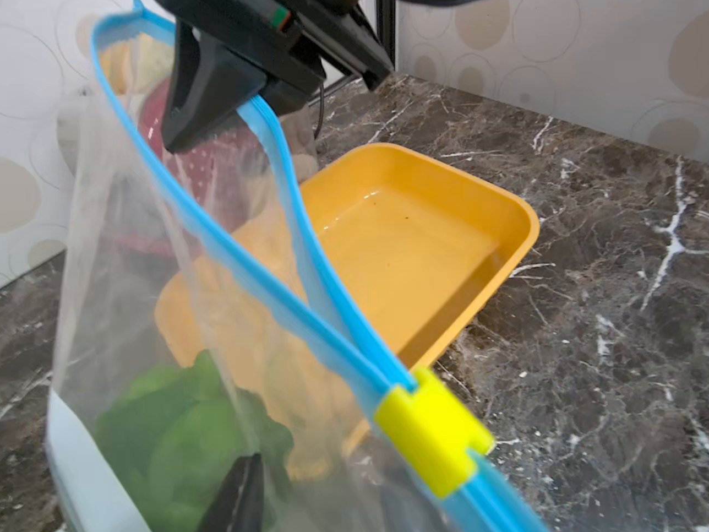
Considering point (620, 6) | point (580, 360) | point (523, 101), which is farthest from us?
point (523, 101)

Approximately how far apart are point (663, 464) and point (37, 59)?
0.776 m

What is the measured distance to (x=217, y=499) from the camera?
7.5 centimetres

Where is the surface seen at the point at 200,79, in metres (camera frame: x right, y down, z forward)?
(-0.063, -0.070, 0.143)

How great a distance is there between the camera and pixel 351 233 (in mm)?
496

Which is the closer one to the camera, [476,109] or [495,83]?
[476,109]

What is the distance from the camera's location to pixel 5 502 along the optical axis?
313 mm

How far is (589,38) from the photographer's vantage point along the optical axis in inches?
23.40

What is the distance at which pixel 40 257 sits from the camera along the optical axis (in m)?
0.542

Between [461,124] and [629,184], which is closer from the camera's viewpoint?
[629,184]

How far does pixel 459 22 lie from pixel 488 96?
13.8 centimetres

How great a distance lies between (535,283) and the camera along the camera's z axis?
424 mm

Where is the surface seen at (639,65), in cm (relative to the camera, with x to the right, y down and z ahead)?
(40.3, -26.8, 57.2)

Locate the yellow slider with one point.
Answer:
[429,434]

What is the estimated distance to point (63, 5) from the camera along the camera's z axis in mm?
443

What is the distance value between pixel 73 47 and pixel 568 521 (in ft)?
2.392

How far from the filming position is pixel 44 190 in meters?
0.512

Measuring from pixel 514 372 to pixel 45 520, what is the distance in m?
0.443
